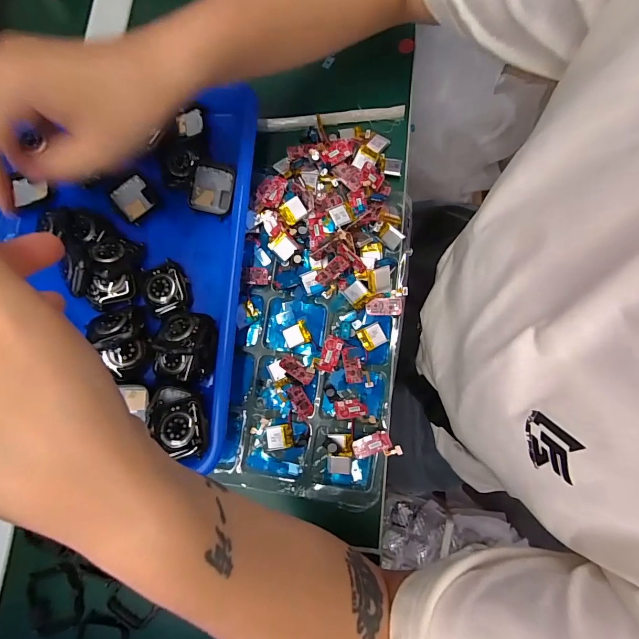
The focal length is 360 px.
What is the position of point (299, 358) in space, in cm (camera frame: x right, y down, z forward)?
(-1.7, 3.2, 30.2)

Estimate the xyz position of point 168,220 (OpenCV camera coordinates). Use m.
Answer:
(-0.128, -0.084, 0.306)

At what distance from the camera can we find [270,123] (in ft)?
1.091

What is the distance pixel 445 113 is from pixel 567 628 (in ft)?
2.507

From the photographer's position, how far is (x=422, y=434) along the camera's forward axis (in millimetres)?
461

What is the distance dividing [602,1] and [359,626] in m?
0.348

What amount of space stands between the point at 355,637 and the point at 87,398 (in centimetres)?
18.0

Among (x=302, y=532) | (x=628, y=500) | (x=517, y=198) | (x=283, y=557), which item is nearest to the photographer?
(x=628, y=500)

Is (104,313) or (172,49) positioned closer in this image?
(172,49)

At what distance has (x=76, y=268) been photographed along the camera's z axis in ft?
0.912

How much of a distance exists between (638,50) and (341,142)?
0.647 ft

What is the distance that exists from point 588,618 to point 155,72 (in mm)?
337

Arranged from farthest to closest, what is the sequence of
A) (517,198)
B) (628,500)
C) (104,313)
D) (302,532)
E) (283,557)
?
(104,313) → (517,198) → (302,532) → (283,557) → (628,500)

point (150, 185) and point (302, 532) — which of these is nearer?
point (302, 532)

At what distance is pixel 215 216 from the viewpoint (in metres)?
0.310

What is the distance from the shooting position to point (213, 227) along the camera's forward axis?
310 millimetres

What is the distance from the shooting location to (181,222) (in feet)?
1.004

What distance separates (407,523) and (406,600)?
0.649 m

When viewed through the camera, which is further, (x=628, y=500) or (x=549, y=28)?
(x=549, y=28)

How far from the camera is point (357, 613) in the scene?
7.32 inches

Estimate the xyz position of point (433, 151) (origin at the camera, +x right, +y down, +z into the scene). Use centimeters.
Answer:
(23.0, -33.9, 72.7)

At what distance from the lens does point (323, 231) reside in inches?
12.43

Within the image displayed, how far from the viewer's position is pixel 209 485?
0.156 meters
